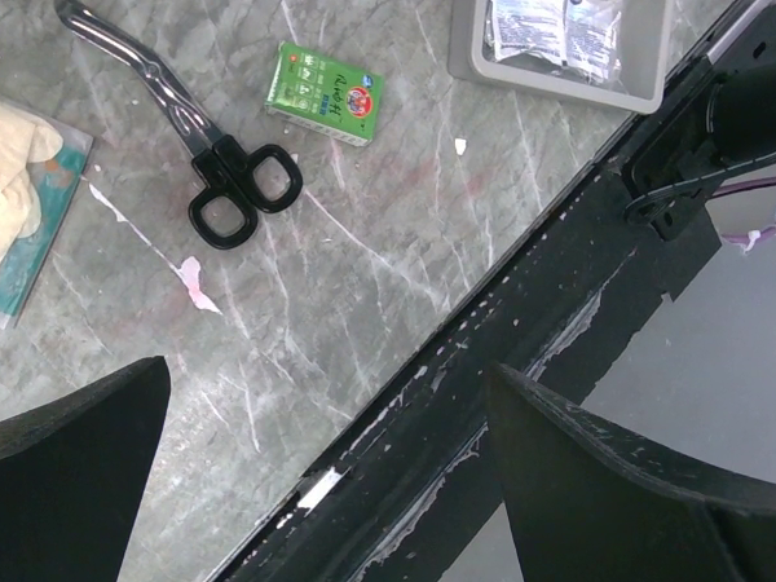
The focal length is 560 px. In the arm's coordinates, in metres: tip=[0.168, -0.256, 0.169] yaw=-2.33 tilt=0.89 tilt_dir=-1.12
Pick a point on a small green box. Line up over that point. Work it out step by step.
Small green box: at (325, 92)
Where the gripper would land: (216, 319)
Offset right in the picture: about 0.050 m
Offset up in the picture: about 0.115 m
Picture right, in the arm's axes = (cos(yaw), sin(yaw)) = (cos(-2.33), sin(-2.33)) = (-0.688, -0.725)
Picture up, in the arm's axes = (-sin(yaw), cos(yaw)) = (0.725, -0.688)
Move = offset right * picture right + offset up * picture up = 0.050 * (-0.688, -0.725) + 0.115 * (0.725, -0.688) = (0.049, -0.115) m
New position = tip + move = (0.168, -0.256) + (0.049, -0.115) = (0.217, -0.371) m
Distance to move = sqrt(0.049^2 + (-0.115)^2) = 0.125 m
Already lined up (within 0.02 m)? 0.125 >= 0.02, so no
